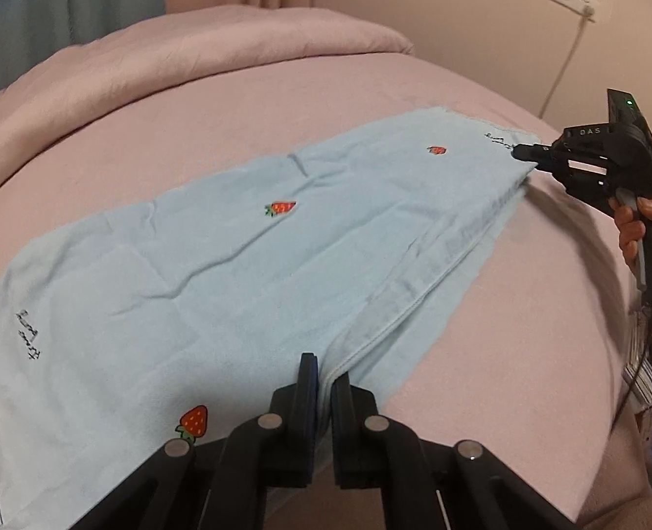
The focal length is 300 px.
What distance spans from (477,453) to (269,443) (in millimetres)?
53

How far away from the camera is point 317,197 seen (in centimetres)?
18.4

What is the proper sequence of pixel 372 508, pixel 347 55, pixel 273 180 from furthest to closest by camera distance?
pixel 347 55 > pixel 273 180 > pixel 372 508

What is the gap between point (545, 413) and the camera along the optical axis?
0.112 metres

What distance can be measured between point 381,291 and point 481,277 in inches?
2.84

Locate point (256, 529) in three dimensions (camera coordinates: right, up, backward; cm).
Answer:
(-1.3, -4.9, -3.9)

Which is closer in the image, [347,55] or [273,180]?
[273,180]

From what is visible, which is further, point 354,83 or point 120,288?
point 354,83

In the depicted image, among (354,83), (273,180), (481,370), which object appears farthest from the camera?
(354,83)

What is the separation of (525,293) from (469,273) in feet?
0.149

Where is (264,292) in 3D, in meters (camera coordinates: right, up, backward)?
(-0.029, -0.013, -0.138)

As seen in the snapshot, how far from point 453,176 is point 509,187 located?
5.5 cm

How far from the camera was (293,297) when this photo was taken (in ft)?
0.450

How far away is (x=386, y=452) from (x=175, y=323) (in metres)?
0.106

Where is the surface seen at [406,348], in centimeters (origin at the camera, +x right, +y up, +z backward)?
(3.7, -3.7, -13.0)

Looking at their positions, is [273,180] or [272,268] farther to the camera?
[273,180]

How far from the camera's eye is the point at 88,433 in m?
0.083

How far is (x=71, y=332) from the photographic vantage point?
10.9 cm

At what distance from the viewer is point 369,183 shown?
19.8 centimetres

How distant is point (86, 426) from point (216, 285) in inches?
3.70

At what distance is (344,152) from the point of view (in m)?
0.225

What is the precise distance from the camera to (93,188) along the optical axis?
0.666ft

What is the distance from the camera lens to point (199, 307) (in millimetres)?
130
